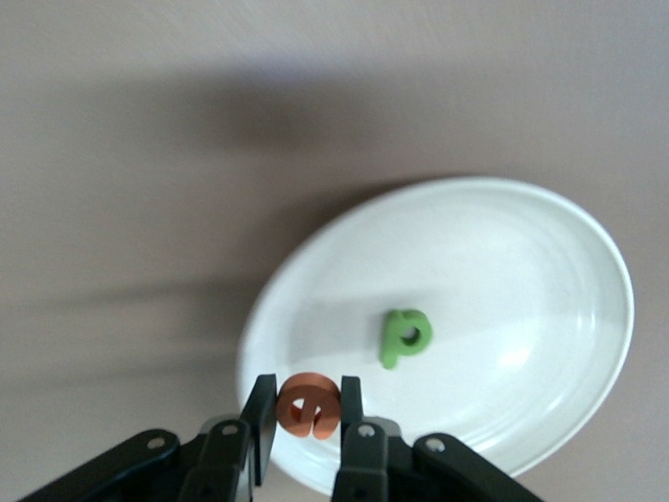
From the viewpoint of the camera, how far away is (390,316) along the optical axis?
0.206 metres

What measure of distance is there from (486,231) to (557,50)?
8.1 cm

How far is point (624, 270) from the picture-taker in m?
0.187

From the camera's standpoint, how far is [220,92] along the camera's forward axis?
0.161 meters

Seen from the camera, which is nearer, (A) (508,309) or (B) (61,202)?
(B) (61,202)

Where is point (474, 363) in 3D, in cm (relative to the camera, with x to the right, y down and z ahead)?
(7.7, 6.2, 22.6)

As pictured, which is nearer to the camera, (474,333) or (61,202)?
(61,202)

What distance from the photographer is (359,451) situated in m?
0.108

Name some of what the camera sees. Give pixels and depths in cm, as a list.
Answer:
- beige plate (502, 261): 20.2 cm

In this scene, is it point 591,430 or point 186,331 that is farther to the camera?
point 591,430

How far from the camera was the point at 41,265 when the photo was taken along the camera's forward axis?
0.183 meters

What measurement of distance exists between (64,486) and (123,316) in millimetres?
114

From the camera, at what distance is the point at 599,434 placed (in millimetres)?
270

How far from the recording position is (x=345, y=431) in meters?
0.122

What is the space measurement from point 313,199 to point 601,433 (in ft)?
0.833

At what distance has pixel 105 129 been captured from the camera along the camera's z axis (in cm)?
16.2

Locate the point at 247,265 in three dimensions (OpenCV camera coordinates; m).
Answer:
(-0.043, 0.006, 0.193)

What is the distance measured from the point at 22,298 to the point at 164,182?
0.092 m
